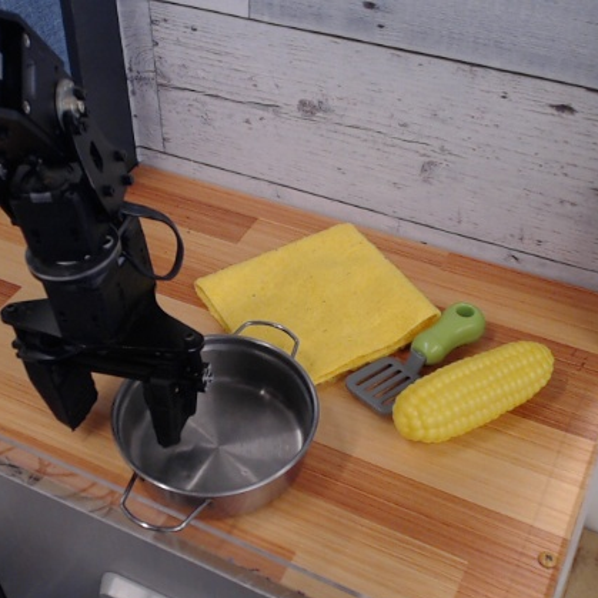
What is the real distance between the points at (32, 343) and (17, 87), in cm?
15.6
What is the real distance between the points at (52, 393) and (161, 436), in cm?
5.8
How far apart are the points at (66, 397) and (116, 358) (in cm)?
4.3
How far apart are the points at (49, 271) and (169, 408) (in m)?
0.09
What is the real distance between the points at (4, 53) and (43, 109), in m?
0.02
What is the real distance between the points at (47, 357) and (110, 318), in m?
0.05
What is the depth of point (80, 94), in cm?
31.9
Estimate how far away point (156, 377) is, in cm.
38.5
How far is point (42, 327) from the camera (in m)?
0.40
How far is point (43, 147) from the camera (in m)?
0.30
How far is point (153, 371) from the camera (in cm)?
38.8
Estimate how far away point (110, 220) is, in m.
0.35
